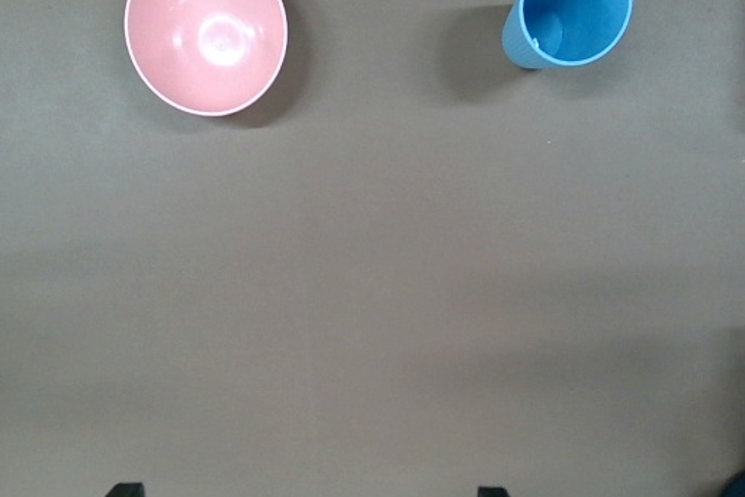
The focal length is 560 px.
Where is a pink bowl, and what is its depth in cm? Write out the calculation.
Pixel: (206, 29)
Edges: (125, 29), (286, 29)
Apparent span = 286 - 125 = 161 px
Physical span: about 13.6 cm
Distance from the camera = focal length * physical span / apparent span = 560 * 13.6 / 161 = 47.3 cm
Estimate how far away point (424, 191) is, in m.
0.549
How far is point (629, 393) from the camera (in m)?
0.594
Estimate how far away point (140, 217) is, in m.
0.557
